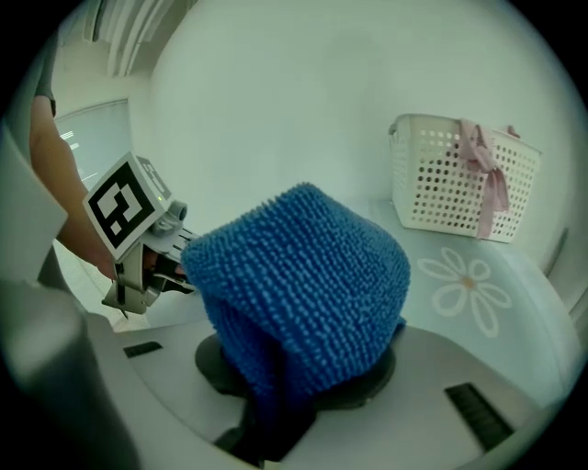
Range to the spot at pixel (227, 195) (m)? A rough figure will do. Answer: 0.58 metres.
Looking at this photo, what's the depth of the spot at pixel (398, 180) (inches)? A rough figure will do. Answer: 11 inches.
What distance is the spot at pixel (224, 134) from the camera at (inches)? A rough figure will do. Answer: 18 inches.
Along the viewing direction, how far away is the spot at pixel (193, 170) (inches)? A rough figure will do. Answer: 21 inches.
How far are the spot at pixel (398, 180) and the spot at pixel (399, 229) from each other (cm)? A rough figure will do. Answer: 13 centimetres.
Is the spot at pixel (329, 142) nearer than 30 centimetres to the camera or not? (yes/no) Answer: No.
